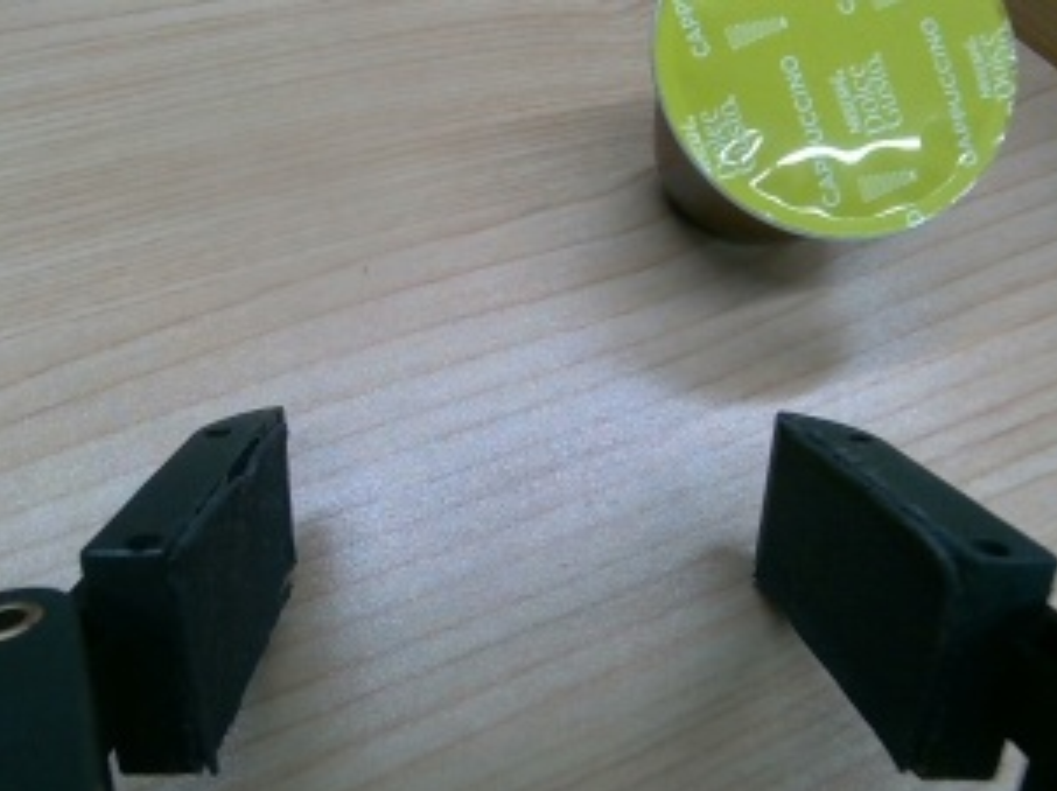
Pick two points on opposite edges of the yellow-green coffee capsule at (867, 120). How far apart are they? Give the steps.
Real size ~ 5.0 cm
Edge pixels: (656, 120), (1009, 120)
Size in pixels = 1009 - 656 = 353 px
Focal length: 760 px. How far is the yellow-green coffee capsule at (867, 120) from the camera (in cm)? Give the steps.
Distance = focal length * real size / size in pixels = 760 * 5.0 / 353 = 10.8 cm
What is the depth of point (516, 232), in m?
0.14
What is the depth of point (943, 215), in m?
0.14
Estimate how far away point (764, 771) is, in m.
0.09
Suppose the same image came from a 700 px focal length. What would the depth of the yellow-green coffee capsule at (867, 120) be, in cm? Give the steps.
Distance = focal length * real size / size in pixels = 700 * 5.0 / 353 = 9.9 cm
